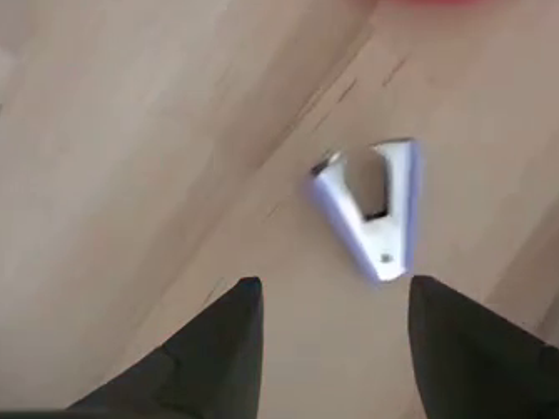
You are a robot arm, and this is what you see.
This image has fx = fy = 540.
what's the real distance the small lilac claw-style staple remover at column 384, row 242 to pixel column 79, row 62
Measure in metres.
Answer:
About 0.132m.
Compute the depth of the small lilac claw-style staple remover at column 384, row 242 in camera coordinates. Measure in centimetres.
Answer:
21.1cm.
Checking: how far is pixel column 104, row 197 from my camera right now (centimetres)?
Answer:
Maybe 20.1cm.
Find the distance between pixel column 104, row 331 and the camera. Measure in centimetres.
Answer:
Somewhere near 20.5cm.
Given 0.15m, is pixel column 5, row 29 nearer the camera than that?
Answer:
No.
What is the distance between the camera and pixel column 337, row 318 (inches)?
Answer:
About 8.6in from the camera.
